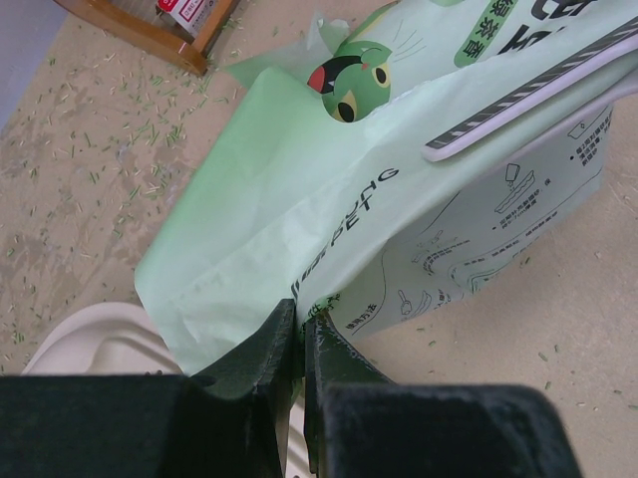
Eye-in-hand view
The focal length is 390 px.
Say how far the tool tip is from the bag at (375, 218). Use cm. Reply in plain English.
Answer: Around 4.8 centimetres, I'd say.
